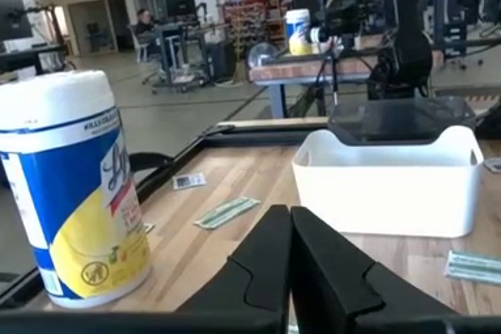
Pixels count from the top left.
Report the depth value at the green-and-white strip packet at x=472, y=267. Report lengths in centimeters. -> around 37.9cm
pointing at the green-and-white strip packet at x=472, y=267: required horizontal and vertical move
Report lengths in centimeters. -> right: 18.3cm; down: 16.9cm
